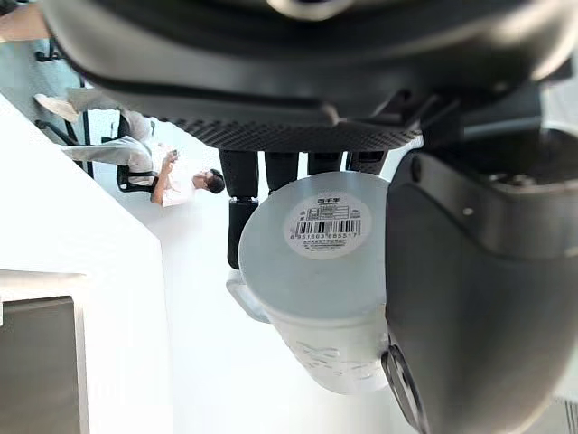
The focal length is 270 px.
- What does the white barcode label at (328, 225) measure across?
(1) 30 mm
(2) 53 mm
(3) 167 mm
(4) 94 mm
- (1) 30 mm
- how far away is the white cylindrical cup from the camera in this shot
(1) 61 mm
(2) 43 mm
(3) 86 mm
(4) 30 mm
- (3) 86 mm
